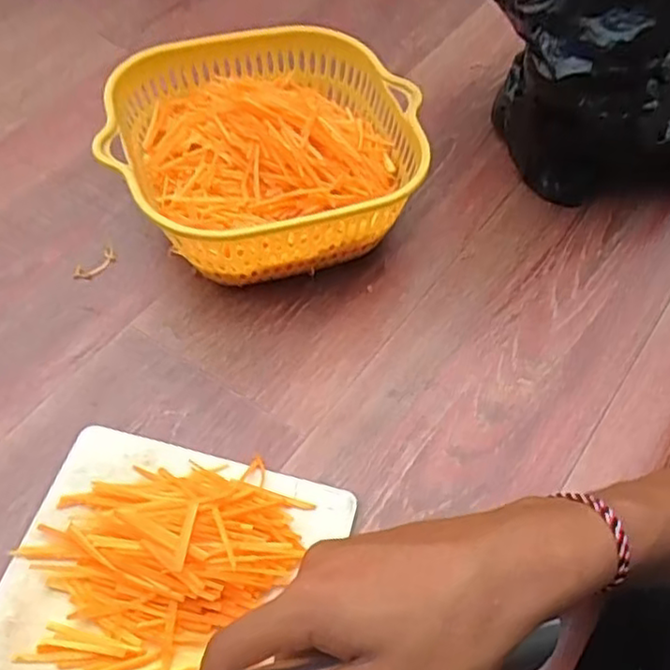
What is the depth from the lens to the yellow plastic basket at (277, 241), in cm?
41.0
